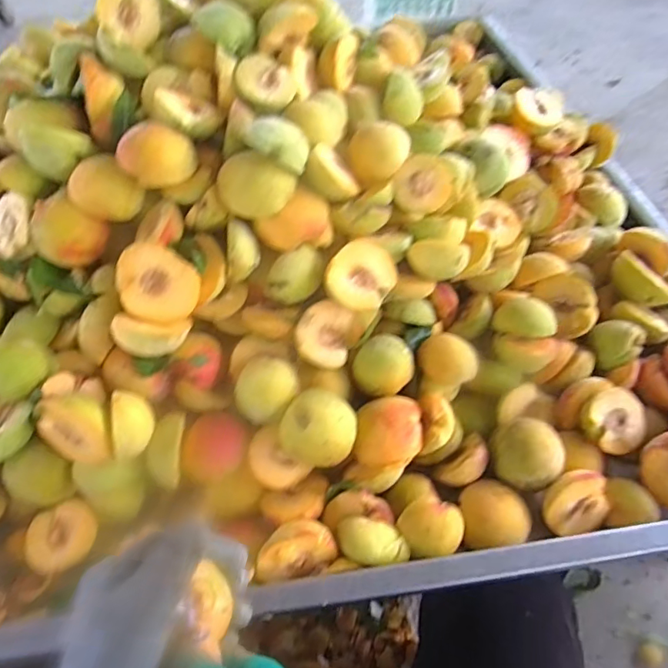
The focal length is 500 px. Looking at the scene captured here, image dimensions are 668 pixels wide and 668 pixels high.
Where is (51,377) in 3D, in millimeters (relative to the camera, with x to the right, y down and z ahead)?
(-258, 40, 458)

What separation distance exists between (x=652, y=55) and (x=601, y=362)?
1.900 meters

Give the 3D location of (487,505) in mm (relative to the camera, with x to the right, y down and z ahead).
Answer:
(138, 154, 451)

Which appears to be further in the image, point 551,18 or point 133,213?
point 551,18

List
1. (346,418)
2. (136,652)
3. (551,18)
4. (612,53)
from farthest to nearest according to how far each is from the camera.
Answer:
(551,18)
(612,53)
(346,418)
(136,652)

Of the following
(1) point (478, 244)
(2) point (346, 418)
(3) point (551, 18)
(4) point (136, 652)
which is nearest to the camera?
(4) point (136, 652)

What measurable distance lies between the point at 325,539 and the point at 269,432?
0.111m

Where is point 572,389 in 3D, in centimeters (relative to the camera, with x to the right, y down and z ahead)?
(24.0, 5.6, 50.1)

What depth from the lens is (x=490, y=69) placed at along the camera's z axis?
0.953 m

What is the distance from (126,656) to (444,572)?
0.244 m

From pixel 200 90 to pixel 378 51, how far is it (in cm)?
19.9

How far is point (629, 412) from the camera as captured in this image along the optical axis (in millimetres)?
483

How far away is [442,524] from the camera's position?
42.4cm

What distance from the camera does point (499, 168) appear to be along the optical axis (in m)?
0.544

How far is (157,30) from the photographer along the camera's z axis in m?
0.517

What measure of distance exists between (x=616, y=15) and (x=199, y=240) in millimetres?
2423

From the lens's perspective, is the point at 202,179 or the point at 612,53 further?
the point at 612,53

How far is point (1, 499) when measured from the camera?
47.1 centimetres

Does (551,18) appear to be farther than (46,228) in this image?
Yes

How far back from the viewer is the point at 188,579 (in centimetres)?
30.8

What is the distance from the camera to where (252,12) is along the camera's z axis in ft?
1.665

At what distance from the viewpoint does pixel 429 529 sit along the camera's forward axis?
0.422 metres

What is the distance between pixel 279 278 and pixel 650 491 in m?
0.396
